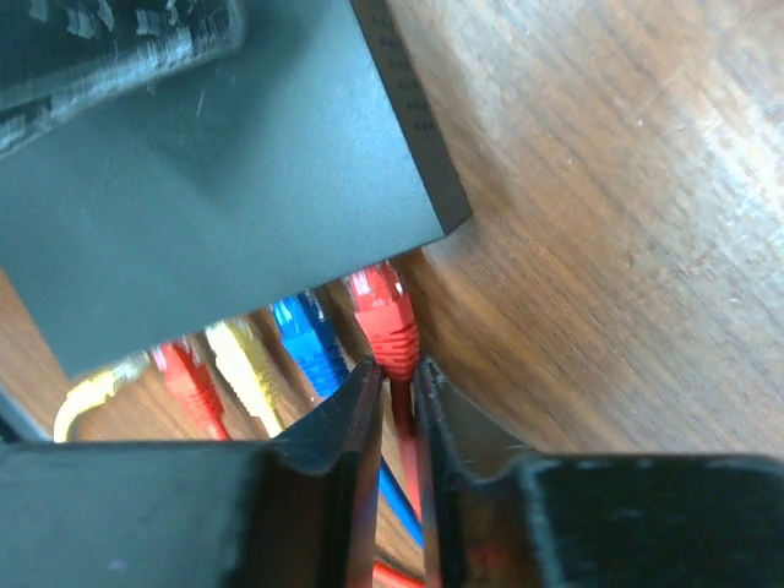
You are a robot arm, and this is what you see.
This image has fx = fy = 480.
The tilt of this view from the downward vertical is 30°.
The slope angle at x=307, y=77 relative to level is 0°.
